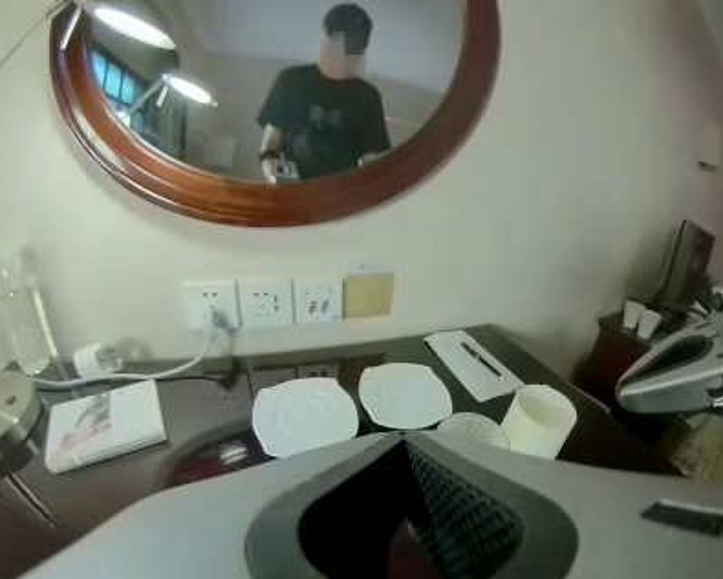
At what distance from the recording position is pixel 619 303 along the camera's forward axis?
0.948 meters

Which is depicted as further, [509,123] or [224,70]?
[509,123]

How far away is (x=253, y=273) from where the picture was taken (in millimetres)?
474

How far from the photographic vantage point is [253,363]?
1.622ft

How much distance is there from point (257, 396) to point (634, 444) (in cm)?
61.0

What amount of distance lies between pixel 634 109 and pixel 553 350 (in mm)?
944

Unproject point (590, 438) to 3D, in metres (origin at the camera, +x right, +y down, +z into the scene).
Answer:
(0.354, 0.242, 0.318)

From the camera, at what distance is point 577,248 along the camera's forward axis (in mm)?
708

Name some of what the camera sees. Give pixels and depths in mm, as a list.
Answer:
- cup [473,427]: 268 mm

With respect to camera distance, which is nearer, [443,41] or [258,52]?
[258,52]

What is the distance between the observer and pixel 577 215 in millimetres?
658

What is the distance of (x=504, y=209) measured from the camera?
1.883 feet

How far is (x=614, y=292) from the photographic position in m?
0.894

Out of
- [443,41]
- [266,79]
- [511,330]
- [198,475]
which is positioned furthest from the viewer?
[511,330]

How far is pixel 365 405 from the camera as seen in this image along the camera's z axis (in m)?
0.396

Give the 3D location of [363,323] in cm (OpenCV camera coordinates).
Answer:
(0.3, 7.0, 57.3)

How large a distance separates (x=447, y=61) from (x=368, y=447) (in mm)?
604

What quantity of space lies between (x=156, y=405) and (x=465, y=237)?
2.100 feet
